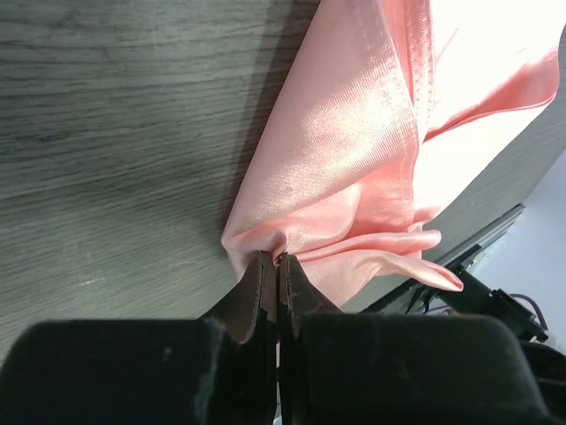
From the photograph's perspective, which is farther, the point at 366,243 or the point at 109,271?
the point at 366,243

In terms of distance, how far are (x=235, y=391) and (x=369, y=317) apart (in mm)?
23

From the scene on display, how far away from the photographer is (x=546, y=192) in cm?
68.2

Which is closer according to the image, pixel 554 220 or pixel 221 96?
pixel 221 96

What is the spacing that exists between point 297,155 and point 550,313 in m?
0.850

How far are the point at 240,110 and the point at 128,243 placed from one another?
59mm

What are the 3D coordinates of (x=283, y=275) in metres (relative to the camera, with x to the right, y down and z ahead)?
(0.000, 0.019, 0.109)

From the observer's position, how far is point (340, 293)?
0.663ft

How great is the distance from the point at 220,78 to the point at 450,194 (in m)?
0.195

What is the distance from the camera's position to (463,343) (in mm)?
32

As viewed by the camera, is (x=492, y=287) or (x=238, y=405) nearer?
(x=238, y=405)

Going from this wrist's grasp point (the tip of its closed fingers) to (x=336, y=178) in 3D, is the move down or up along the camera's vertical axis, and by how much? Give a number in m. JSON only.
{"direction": "up", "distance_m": 0.033}

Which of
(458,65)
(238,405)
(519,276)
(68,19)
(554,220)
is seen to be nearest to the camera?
(238,405)

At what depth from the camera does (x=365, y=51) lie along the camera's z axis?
0.387 feet

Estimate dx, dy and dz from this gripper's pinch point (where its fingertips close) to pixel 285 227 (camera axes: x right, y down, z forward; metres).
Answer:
(0.004, -0.013, 0.001)

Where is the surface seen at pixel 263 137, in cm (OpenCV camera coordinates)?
(-0.7, -2.8, 12.7)

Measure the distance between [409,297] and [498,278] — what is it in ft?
1.504

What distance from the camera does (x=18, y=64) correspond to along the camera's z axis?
0.234ft

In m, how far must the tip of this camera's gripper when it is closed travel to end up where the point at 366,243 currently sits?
0.067

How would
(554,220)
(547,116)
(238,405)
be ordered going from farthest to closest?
1. (554,220)
2. (547,116)
3. (238,405)

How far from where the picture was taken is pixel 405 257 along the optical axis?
216mm

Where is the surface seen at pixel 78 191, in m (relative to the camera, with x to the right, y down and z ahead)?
(-0.057, -0.006, 0.096)

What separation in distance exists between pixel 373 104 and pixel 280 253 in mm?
67

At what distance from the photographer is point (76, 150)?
0.089 metres

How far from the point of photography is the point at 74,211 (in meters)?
0.099

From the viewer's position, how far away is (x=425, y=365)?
0.031 m

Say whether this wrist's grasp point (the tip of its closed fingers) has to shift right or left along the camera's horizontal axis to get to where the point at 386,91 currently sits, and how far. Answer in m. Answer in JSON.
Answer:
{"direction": "right", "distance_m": 0.041}
